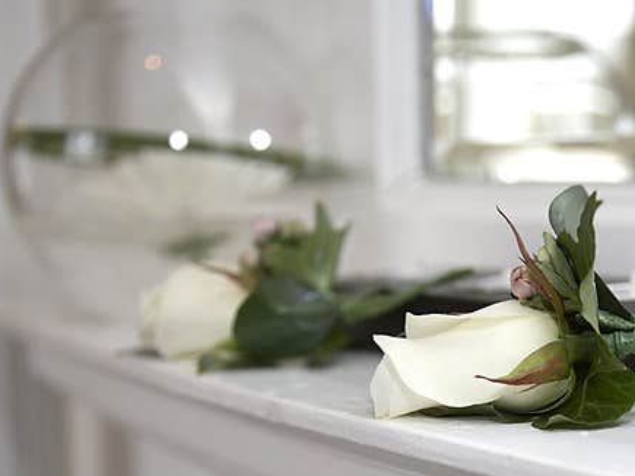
Prompt: If I'm looking through this camera, how far away is the round glass vase, in inches?
Response: 38.1

Prompt: What is the distance between the round glass vase near <154, 148> and point <622, 8>, measured point to point, in inches?
Response: 9.8

Prompt: Camera distance of point <499, 75>, in inches?
Response: 38.7

Prompt: Along the viewing direction, how far away is point <91, 238>, in inches?
Response: 39.3

Prompt: What's the z-distance of point <622, 8> from the camera, in inches?
Response: 34.8

Prompt: Please report the distance between the lens and point <524, 28>. (in inches)
Response: 38.1

